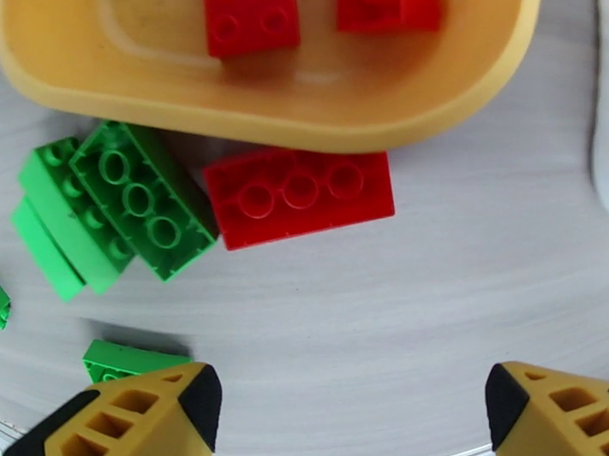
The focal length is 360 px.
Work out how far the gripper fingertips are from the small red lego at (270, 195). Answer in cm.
about 7.1 cm
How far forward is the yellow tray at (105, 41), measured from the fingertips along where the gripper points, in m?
about 0.064 m
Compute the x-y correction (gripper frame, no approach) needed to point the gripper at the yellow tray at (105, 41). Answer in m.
0.094 m left and 0.097 m up
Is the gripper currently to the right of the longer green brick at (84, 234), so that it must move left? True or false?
true
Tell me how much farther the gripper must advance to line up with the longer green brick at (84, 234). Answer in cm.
about 3.6 cm
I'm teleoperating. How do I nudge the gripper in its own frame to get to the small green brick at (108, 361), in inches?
4.8 in left, 1.9 in down and 1.4 in forward
